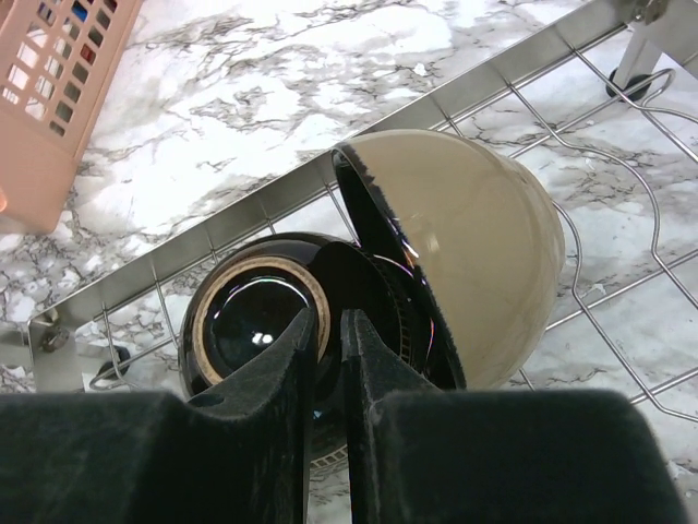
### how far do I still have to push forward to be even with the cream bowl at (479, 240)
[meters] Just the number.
0.008

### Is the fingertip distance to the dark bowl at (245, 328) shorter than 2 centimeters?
no

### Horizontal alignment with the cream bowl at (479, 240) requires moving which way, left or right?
right

